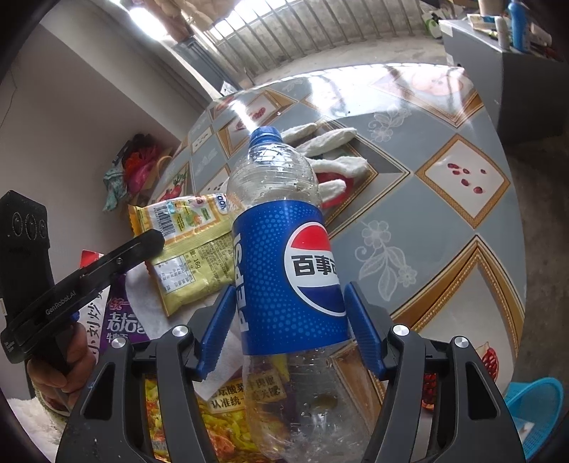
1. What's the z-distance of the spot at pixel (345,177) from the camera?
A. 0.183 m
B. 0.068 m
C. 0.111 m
A.
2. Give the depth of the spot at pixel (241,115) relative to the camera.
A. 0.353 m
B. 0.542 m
A.
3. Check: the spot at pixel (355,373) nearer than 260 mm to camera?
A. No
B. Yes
B.
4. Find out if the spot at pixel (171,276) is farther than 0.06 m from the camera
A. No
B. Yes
B.
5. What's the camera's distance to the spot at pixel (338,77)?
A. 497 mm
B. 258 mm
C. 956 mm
B.
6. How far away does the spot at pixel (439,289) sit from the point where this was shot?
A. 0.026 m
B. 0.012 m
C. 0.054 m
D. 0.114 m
D.
